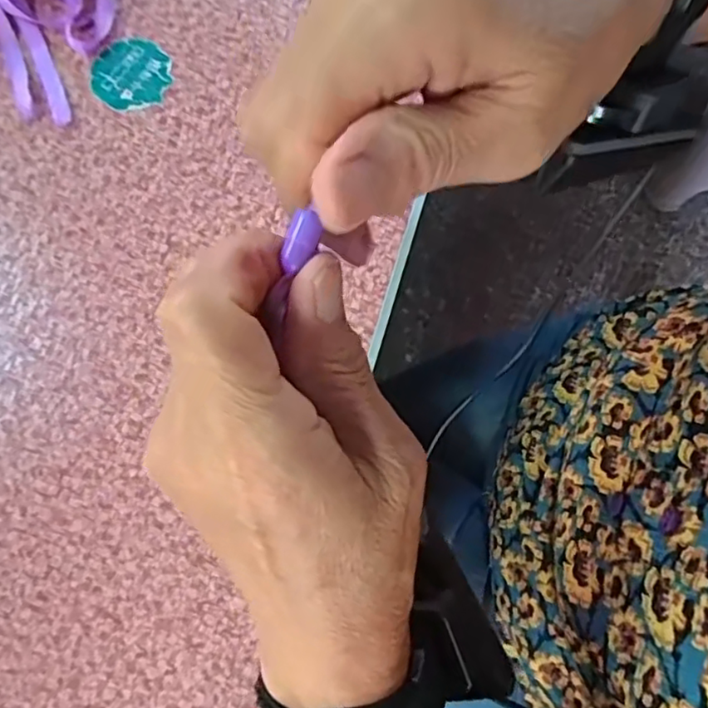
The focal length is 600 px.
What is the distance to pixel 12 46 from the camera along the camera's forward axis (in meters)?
0.35

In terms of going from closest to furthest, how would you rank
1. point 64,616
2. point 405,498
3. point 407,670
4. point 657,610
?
1. point 405,498
2. point 407,670
3. point 657,610
4. point 64,616

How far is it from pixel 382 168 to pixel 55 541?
0.828 feet

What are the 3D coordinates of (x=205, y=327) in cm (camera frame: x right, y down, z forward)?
(-3.3, -0.6, 13.3)

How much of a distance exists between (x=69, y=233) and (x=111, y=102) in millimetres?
80

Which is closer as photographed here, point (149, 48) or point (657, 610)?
point (657, 610)

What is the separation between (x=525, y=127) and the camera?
0.15 metres

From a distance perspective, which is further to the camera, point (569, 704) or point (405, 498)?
point (569, 704)

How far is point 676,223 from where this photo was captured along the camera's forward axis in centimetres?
110.9

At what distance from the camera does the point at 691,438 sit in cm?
25.7

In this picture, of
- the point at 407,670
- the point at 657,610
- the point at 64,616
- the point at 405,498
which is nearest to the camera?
the point at 405,498

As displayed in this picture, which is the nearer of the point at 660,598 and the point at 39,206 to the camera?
the point at 660,598

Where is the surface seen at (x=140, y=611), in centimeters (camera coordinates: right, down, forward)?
(-10.2, 12.2, 28.7)

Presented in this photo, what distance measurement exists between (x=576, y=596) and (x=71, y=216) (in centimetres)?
32.6

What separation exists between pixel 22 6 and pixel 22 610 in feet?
1.08

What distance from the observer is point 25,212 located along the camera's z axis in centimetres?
32.8

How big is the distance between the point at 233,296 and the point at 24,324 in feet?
0.76

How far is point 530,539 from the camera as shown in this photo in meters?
0.36

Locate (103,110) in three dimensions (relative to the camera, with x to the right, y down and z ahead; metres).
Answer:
(-0.141, -0.137, 0.340)

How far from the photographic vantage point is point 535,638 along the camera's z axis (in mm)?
367

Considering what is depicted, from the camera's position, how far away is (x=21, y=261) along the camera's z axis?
1.058 feet

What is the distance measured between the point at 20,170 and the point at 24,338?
0.316ft

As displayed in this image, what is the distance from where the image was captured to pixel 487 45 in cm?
14.3
